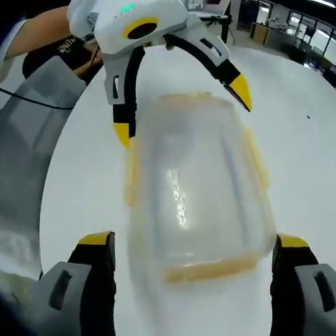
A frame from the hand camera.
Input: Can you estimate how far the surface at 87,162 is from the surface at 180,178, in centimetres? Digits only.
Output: 15.6
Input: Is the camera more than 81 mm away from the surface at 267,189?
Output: yep
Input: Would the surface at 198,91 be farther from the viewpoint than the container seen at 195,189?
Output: yep
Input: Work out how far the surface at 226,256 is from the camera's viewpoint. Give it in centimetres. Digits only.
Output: 13.7
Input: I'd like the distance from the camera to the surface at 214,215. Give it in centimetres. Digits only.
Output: 16.2
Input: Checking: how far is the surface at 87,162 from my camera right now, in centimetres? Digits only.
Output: 22.1
